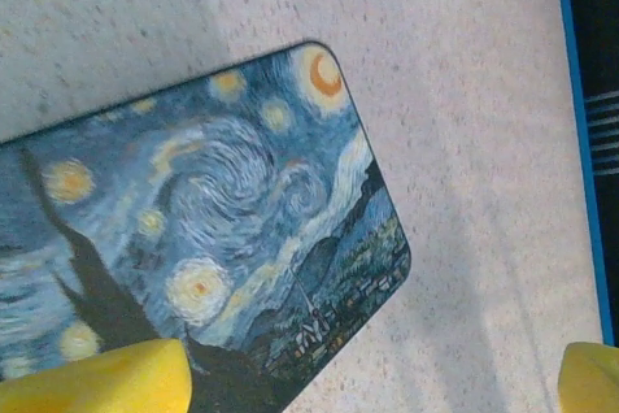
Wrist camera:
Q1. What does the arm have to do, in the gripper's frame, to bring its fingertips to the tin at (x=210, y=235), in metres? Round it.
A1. Shift 0.06 m to the left, 0.03 m down and 0.08 m forward.

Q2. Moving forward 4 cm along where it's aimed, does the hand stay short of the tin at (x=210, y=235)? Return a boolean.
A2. true

